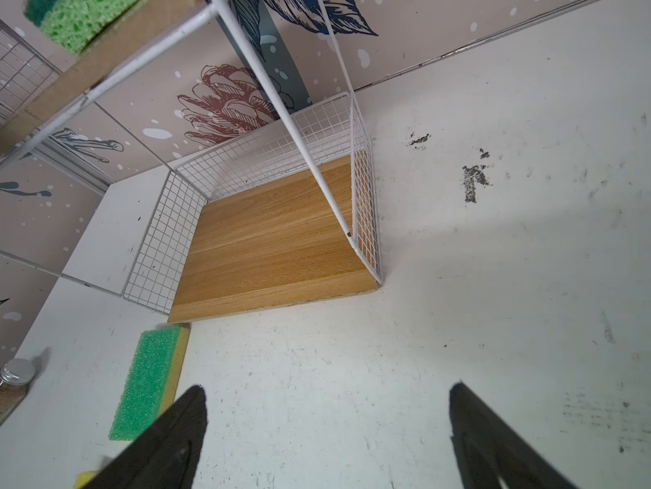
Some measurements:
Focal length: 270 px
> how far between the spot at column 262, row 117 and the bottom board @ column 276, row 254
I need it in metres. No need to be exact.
Approx. 0.34 m
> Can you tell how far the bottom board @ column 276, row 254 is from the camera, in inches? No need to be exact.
Approx. 14 in
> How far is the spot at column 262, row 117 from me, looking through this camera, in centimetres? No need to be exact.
Approx. 56 cm
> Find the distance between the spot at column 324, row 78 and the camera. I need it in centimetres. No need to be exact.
Approx. 48 cm
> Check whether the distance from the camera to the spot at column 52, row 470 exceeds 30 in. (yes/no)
No
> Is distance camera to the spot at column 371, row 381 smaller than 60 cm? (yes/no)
Yes
